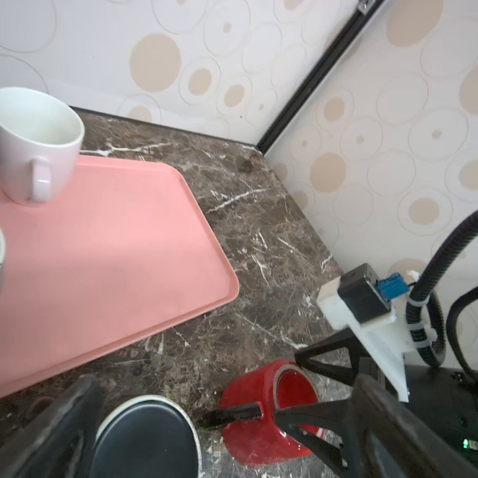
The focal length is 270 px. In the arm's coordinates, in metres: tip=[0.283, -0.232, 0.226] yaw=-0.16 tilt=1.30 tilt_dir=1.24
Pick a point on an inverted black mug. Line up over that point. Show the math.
Inverted black mug: pixel (148, 435)
Spot straight below the gripper: (123, 448)
Gap right in the image: about 0.015 m
Gap up in the image: about 0.008 m
Image right, in the arm's axes = (cos(yaw), sin(yaw)) = (cos(-0.16), sin(-0.16)) = (0.987, -0.159)
Image up, in the arm's axes = (-sin(yaw), cos(yaw)) = (0.159, 0.987)
Move = gap right * image right + gap up * image up = 0.015 * (0.987, -0.159) + 0.008 * (0.159, 0.987) = (0.016, 0.006) m
Target = tip + move = (0.283, -0.232) + (0.016, 0.006) = (0.299, -0.226) m
Length of the move = sqrt(0.016^2 + 0.006^2) = 0.017 m
Lined up to begin with (within 0.02 m)? 0.017 < 0.02, so yes
